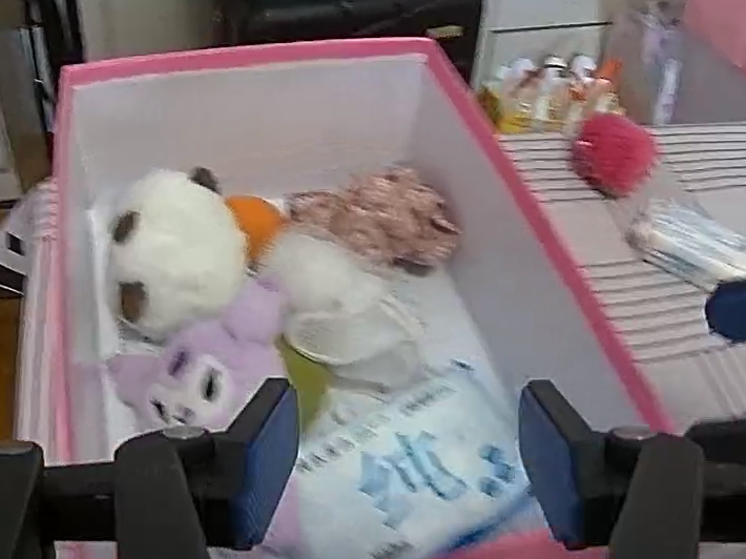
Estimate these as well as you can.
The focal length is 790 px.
> Would panning the wrist camera slightly right bring the red pompom nearer the image centre?
yes
> Relative to the pink box at x=587, y=325, is steering to the left a move toward or away from it?
away from
> With the photo rotated by one half turn, is the red pompom to the left or right of the purple plush at x=199, y=372?
left
> Would a gripper entering from the right border of the photo reach the pink box at x=587, y=325 sooner than one entering from the left border?
yes
